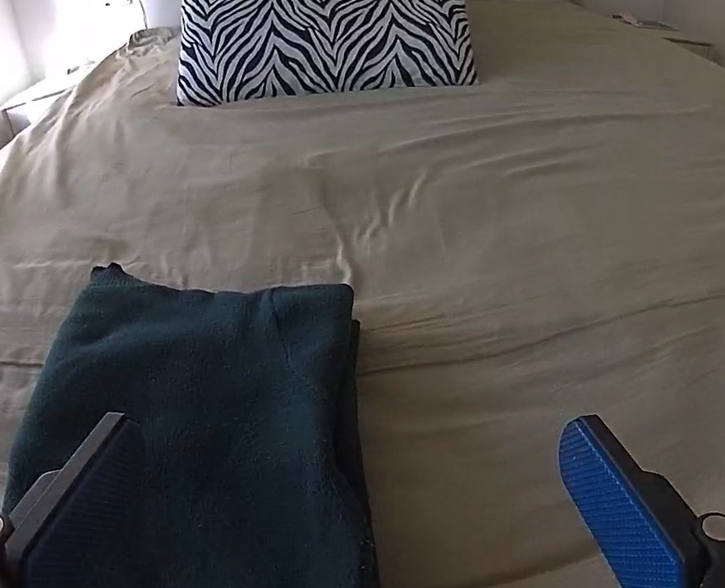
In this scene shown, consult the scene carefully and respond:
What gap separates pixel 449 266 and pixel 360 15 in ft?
2.432

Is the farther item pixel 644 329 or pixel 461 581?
pixel 644 329

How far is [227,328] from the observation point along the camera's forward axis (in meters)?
0.408

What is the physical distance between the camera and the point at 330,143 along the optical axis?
0.793m

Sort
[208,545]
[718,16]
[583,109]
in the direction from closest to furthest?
[208,545]
[583,109]
[718,16]

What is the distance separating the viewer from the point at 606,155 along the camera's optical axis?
70.0 centimetres

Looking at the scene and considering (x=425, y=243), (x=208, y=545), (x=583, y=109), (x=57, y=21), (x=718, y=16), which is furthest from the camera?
(x=57, y=21)

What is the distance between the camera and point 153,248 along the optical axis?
601 mm

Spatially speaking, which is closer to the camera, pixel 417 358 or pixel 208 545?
pixel 208 545

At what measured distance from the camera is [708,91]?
950mm

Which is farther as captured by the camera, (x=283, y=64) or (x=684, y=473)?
(x=283, y=64)

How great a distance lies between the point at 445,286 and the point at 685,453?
278 millimetres

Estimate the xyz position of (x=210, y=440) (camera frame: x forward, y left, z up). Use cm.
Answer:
(31.8, 10.1, -9.9)

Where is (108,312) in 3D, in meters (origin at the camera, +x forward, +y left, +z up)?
(0.429, 0.235, -0.019)

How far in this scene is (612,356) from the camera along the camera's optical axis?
0.416m

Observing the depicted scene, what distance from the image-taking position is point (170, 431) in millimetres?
323

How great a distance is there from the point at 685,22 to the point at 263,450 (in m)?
2.421

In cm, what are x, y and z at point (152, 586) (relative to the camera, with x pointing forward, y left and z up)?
(24.8, 12.4, -17.8)

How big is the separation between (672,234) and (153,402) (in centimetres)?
59.2

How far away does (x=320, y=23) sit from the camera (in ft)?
3.228

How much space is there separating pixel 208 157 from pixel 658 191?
0.689 m

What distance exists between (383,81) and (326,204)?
0.498 meters

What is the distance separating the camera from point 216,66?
1018mm
